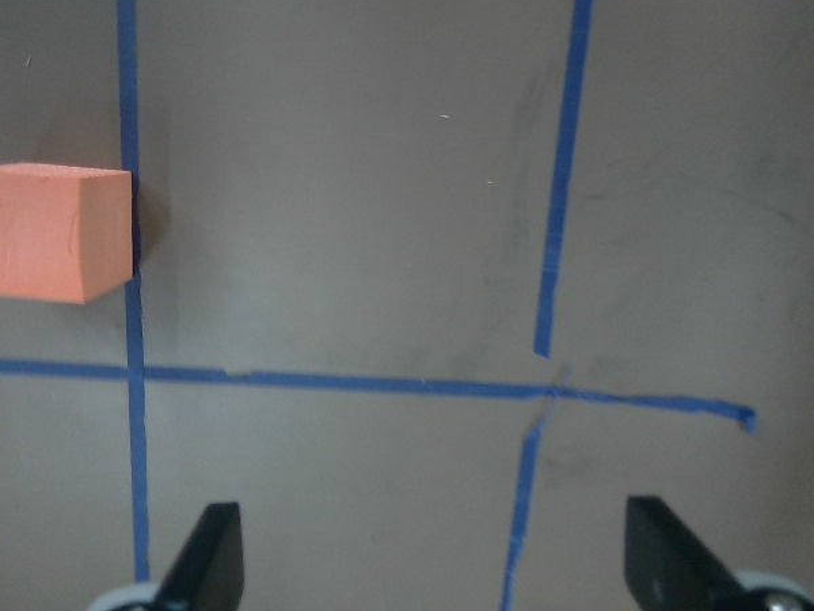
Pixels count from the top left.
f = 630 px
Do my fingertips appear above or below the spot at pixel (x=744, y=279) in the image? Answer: Below.
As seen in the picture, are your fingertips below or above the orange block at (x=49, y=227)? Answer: Below.
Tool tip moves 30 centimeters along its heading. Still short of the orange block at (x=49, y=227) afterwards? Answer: No.
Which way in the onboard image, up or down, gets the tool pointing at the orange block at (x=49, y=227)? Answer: up
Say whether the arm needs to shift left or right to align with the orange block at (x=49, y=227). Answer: left
